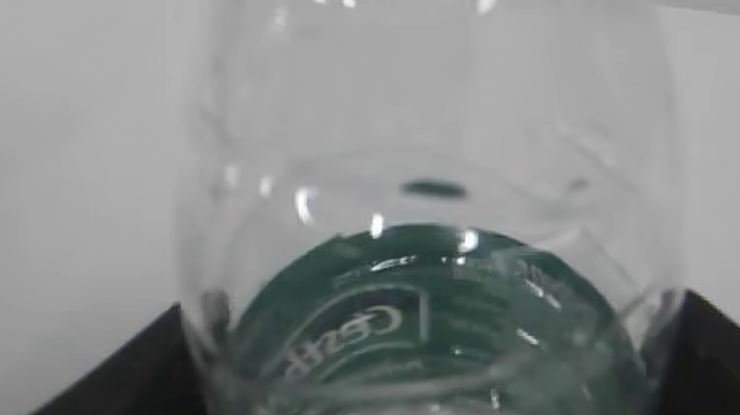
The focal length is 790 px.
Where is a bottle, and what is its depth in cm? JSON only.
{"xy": [430, 205], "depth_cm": 27.2}
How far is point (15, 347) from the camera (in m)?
0.216
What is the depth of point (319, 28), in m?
0.366
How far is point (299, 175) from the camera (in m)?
0.285
